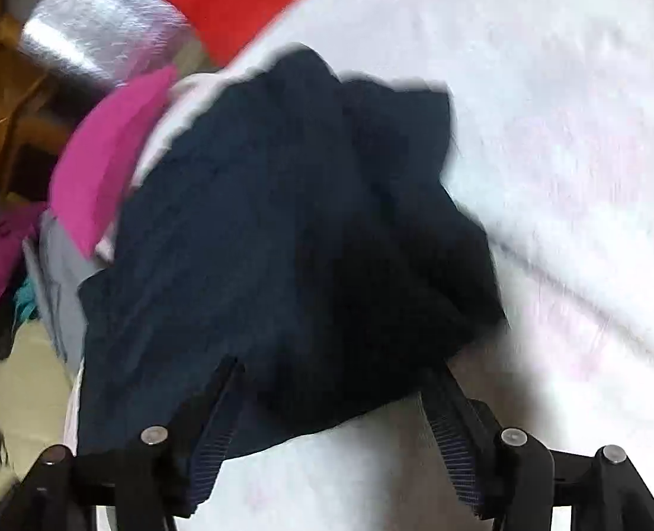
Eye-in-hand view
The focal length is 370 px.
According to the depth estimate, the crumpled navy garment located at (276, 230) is 22.4 cm from the camera.
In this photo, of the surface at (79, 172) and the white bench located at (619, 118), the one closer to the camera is the white bench located at (619, 118).
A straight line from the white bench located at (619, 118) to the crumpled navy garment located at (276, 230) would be 21.0 cm long.
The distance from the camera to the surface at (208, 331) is 22.6 cm.
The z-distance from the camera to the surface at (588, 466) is 6.0 cm.
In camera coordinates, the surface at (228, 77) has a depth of 59.4 cm.
